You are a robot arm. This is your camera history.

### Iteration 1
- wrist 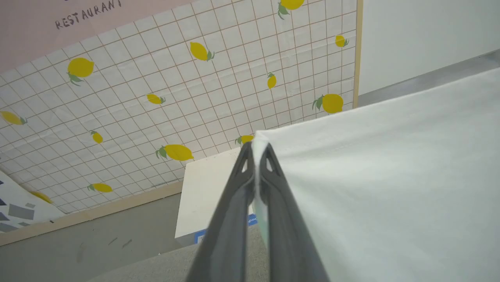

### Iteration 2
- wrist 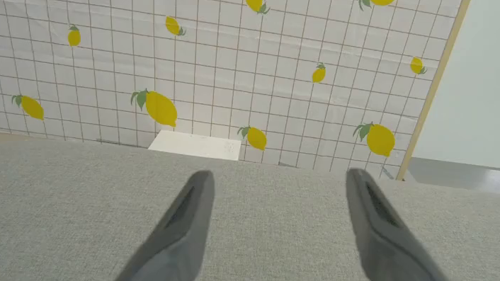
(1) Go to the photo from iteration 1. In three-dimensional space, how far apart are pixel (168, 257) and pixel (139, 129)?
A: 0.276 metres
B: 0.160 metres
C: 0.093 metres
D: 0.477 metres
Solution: D

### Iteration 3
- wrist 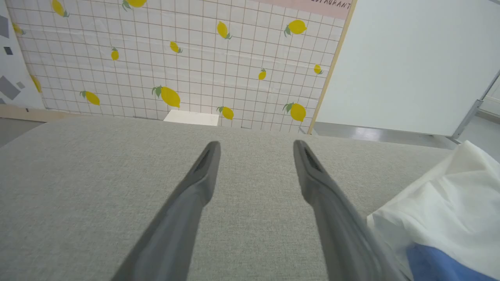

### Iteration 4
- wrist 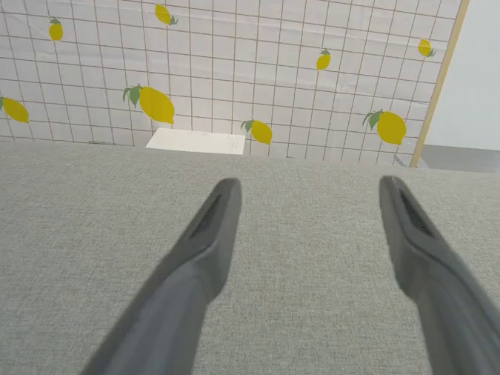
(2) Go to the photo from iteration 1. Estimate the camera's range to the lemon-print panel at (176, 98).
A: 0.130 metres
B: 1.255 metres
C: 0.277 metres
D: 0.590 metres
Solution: D
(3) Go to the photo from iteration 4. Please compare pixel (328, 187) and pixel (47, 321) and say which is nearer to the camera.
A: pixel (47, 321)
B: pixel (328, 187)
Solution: A
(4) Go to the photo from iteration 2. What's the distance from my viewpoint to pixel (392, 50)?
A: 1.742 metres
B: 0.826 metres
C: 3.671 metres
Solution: B
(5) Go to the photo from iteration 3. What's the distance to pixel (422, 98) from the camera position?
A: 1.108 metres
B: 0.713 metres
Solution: A
